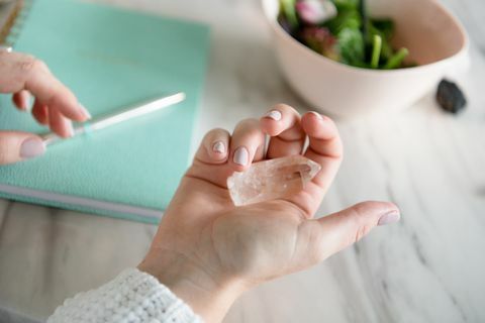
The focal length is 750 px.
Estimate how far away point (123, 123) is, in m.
0.592
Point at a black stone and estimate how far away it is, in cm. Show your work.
Position in the image: (451, 97)
Endpoints: (440, 82), (460, 110)
Apparent span = √((460 − 440)² + (110 − 82)²) = 34 px
Actual span ≈ 3.1 cm
Distance from the camera = focal length × actual span / apparent span = 750 × 3.1 / 34 = 68.4 cm
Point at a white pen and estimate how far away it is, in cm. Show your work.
Position in the image: (118, 116)
Endpoints: (43, 141), (184, 95)
Apparent span = √((184 − 43)² + (141 − 95)²) = 148 px
Actual span ≈ 11.7 cm
Distance from the camera = focal length × actual span / apparent span = 750 × 11.7 / 148 = 59.3 cm
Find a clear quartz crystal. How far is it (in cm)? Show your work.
Position in the image: (272, 180)
Endpoints: (229, 192), (319, 166)
Apparent span = √((319 − 229)² + (192 − 166)²) = 94 px
Actual span ≈ 6.5 cm
Distance from the camera = focal length × actual span / apparent span = 750 × 6.5 / 94 = 51.9 cm
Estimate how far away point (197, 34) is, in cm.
69.3
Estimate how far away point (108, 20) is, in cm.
68.2
